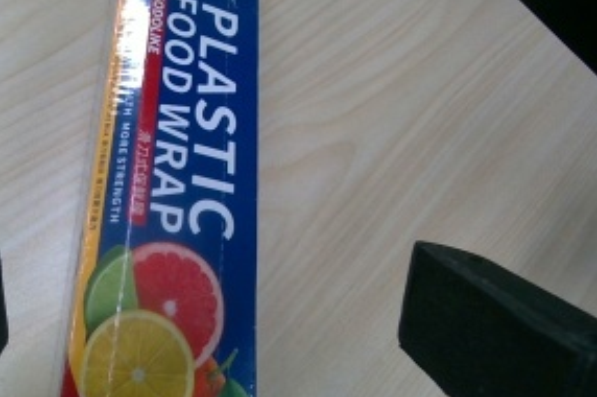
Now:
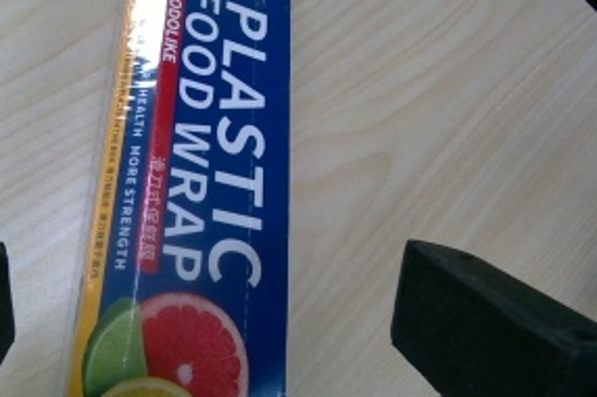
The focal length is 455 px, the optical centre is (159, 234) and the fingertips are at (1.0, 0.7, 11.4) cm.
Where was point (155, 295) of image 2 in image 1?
[144, 243]
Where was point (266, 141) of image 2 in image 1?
[237, 119]
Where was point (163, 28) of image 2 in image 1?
[149, 25]
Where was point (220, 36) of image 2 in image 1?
[197, 32]
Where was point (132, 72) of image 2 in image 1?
[122, 62]
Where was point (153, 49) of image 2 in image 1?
[140, 42]
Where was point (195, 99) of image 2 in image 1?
[176, 84]
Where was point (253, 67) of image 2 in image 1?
[226, 59]
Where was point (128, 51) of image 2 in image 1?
[119, 44]
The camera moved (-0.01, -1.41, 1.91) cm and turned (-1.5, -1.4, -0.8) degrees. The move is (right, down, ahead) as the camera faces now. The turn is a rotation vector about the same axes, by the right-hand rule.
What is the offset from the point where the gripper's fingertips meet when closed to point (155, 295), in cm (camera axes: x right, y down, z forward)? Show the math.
Match in image 1: (144, 243)
Lens distortion: small
With the camera's turn undone = (144, 243) rotated by (1.5, 1.4, 0.8) degrees = (155, 231)
Disparity in y = 231 − 295 = -64 px
Pixels from centre = 231 − 234 = -3 px
Depth = (focal length × move down − pixels from centre × move ahead) ÷ disparity = (455 × (-1.41) − (-3) × 1.91) ÷ (-64) = (-641.55 − (-5.73)) ÷ (-64) = -635.82 ÷ (-64) = 9.9 cm
Right of the camera = (x − centre x) × depth ÷ focal length = (155 − 159) × 9.9 ÷ 455 = -0.1 cm
Down from the camera = (y − centre y) × depth ÷ focal length = (295 − 234) × 9.9 ÷ 455 = 1.3 cm
Offset = (right, down, depth) − fingertips = (-0.1, 1.3, 9.9) − (1.0, 0.7, 11.4) = (-1.1, 0.6, -1.5) cm
Is that point where the fingertips would close? yes
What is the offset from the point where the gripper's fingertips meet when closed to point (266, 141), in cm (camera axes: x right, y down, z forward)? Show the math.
Match in image 1: (237, 119)
Lens distortion: small
With the camera's turn undone = (237, 119) rotated by (1.5, 1.4, 0.8) degrees = (251, 107)
Disparity in y = 107 − 141 = -34 px
Pixels from centre = 107 − 234 = -127 px
Depth = (focal length × move down − pixels from centre × move ahead) ÷ disparity = (455 × (-1.41) − (-127) × 1.91) ÷ (-34) = (-641.55 − (-242.57)) ÷ (-34) = -398.98 ÷ (-34) = 11.7 cm
Right of the camera = (x − centre x) × depth ÷ focal length = (266 − 159) × 11.7 ÷ 455 = 2.8 cm
Down from the camera = (y − centre y) × depth ÷ focal length = (141 − 234) × 11.7 ÷ 455 = -2.4 cm
Offset = (right, down, depth) − fingertips = (2.8, -2.4, 11.7) − (1.0, 0.7, 11.4) = (1.8, -3.1, 0.3) cm
Is that point where the fingertips would close? no
